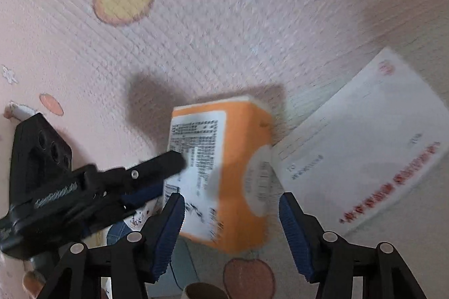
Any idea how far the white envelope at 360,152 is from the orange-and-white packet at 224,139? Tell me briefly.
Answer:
Around 102 mm, point to point.
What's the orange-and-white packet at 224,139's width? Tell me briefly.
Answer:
Roughly 71 mm.
